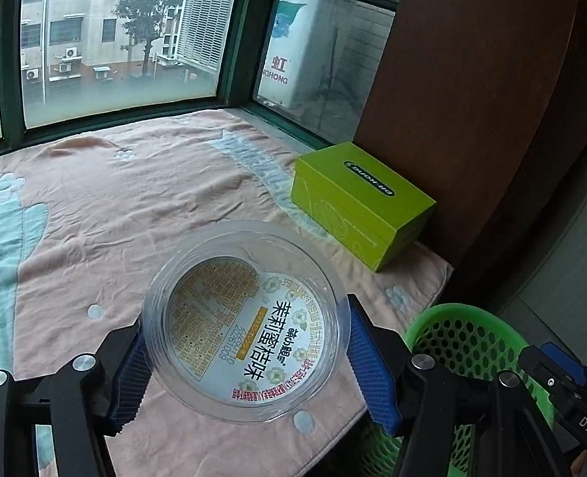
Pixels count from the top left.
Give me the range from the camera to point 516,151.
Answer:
Around 40.7 centimetres.
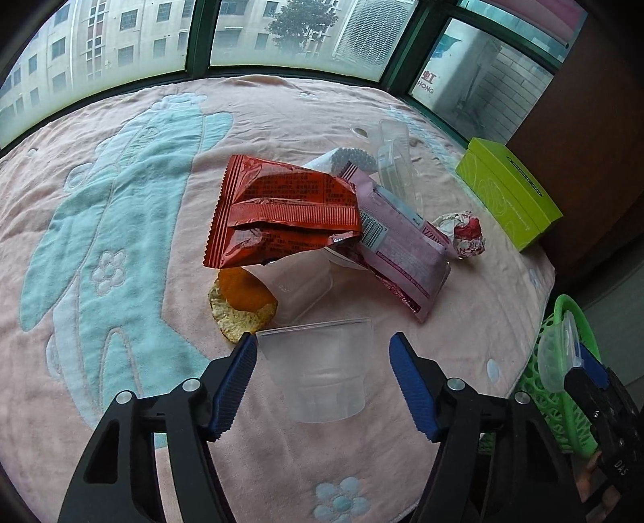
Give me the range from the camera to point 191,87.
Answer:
Around 33.5 centimetres.
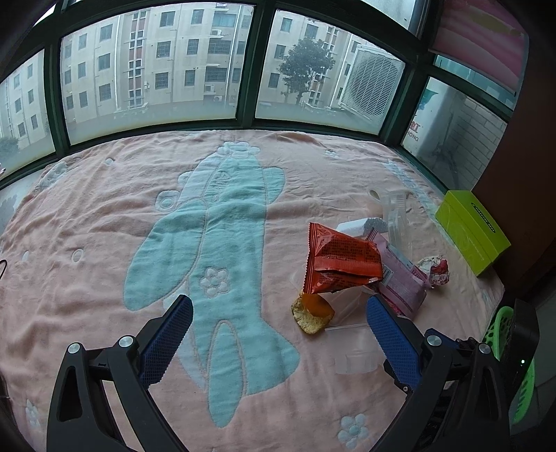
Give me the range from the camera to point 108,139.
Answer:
Around 42.7 centimetres.
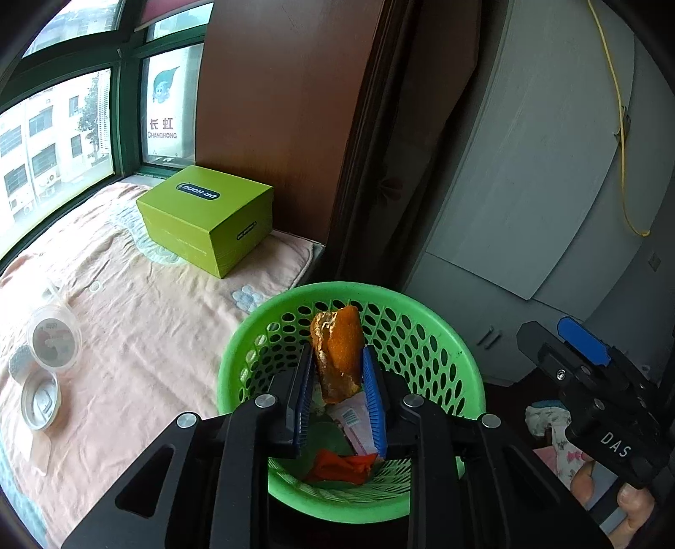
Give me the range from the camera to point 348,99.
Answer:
Around 28.9 centimetres.
